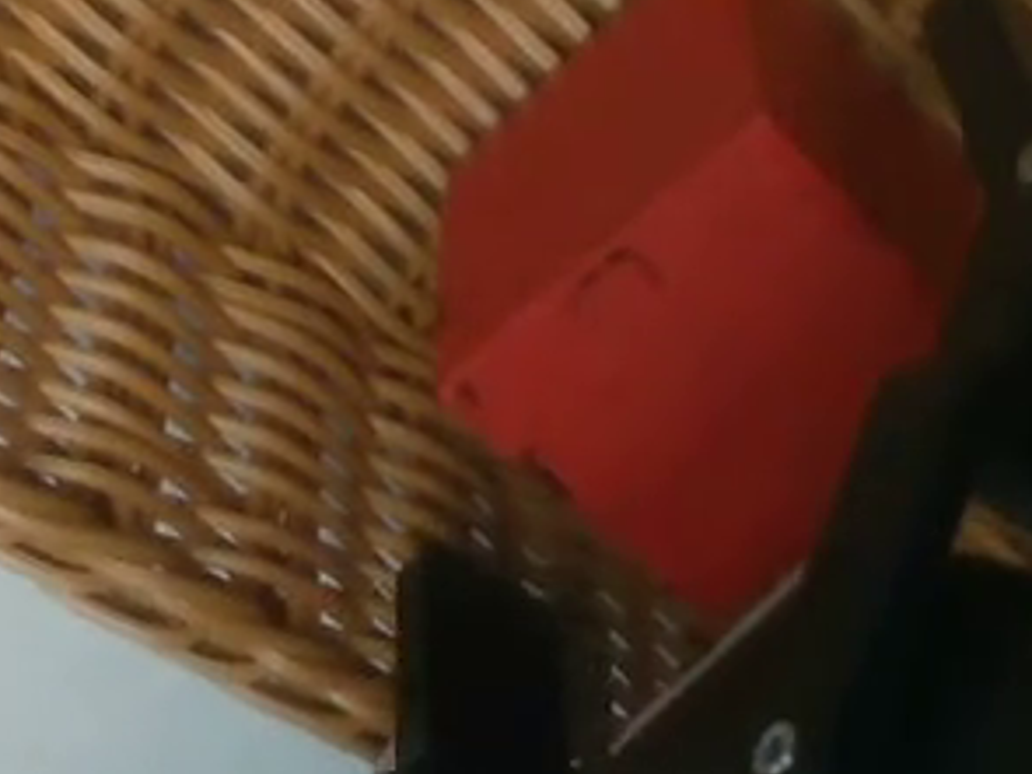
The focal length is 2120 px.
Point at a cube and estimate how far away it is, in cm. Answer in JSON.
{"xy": [704, 320], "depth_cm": 23.0}
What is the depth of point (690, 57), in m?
0.23
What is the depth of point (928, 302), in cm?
22.6
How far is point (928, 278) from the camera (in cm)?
22.6
